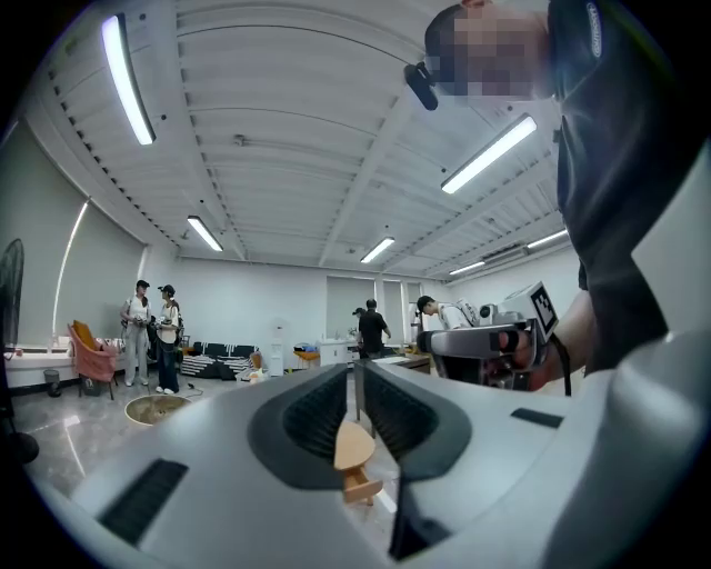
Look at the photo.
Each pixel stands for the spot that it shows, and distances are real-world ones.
The vector from the spot at pixel (227, 271) to the spot at pixel (392, 311) has a length of 4.62 metres.
In camera coordinates, the spot at pixel (227, 271) has a depth of 3.50 metres.
From the viewpoint of this photo, the spot at pixel (449, 168) is 1.61 metres away.
The spot at pixel (354, 189) lies at roughly 1.86 metres from the camera.
Of the two, the spot at pixel (392, 311) and the spot at pixel (281, 326), the farther is the spot at pixel (392, 311).
Out of the spot at pixel (270, 303) and the spot at pixel (438, 291), the one further from the camera is the spot at pixel (438, 291).
The distance separating the spot at pixel (354, 189) and the spot at pixel (270, 303) is roughly 3.21 metres.
